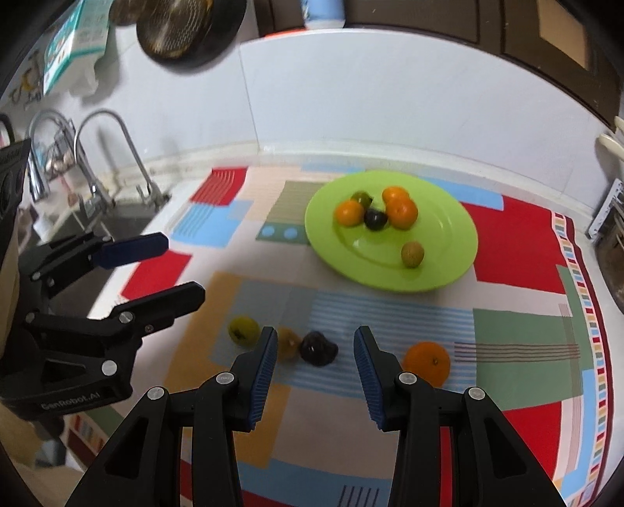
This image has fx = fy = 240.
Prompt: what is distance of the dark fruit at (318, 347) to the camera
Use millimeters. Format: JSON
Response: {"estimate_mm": 183}

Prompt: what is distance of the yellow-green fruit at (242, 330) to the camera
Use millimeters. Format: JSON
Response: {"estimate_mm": 195}

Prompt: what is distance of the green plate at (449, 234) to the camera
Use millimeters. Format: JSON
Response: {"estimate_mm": 264}

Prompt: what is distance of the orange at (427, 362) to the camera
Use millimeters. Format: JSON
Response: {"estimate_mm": 156}

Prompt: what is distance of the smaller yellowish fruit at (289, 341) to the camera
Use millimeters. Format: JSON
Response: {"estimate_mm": 189}

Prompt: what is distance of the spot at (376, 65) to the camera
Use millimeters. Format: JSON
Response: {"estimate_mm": 230}

